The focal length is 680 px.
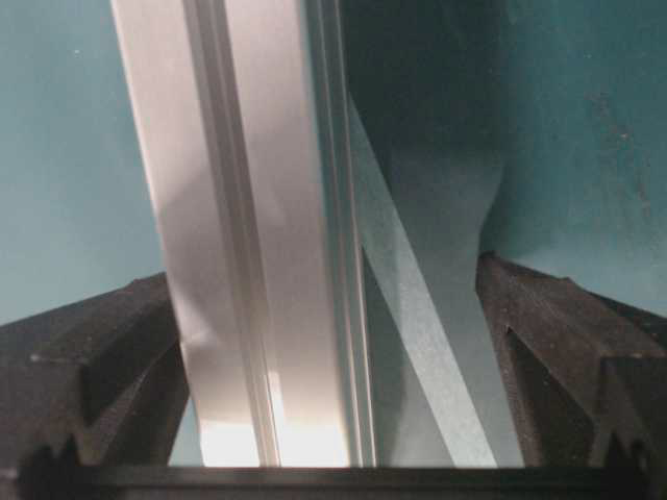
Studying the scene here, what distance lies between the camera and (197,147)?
0.11 m

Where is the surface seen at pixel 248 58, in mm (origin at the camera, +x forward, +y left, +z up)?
(117, 14, 35)

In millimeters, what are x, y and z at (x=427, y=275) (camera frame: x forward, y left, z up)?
(175, -25, -4)

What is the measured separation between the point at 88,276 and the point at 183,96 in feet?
0.31

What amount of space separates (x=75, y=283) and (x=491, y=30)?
0.12m

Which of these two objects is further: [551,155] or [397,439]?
[397,439]

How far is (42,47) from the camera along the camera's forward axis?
16.1 centimetres

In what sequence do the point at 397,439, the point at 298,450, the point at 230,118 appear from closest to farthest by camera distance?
the point at 230,118, the point at 298,450, the point at 397,439

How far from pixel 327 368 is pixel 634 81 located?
0.309ft

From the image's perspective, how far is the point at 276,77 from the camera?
119 millimetres

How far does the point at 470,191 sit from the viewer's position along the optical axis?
16.6 centimetres

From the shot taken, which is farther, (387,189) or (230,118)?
(387,189)

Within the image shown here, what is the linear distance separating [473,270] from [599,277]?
3.1cm

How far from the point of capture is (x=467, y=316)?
0.18 meters

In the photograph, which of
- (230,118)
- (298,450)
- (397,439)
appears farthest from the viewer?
(397,439)

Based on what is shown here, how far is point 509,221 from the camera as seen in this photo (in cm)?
16.8

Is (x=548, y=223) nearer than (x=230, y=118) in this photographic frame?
No

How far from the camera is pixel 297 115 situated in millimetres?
119

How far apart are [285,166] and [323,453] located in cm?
7.0

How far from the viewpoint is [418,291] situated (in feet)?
0.58

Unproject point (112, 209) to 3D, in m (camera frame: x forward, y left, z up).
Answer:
(0.175, 0.056, 0.013)

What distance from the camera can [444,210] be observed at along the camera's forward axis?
0.551 ft

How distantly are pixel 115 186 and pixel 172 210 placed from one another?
0.223 ft
